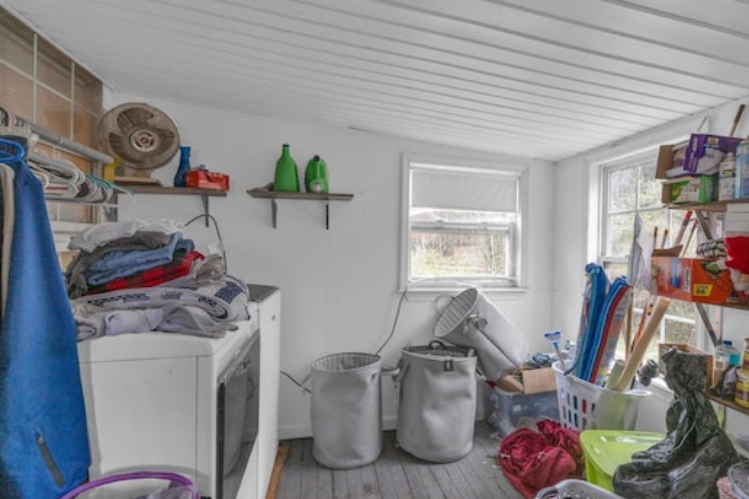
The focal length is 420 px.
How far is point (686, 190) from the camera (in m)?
1.597
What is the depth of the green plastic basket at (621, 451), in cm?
174.4
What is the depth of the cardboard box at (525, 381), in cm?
262.9
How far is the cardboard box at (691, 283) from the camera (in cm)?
149.7
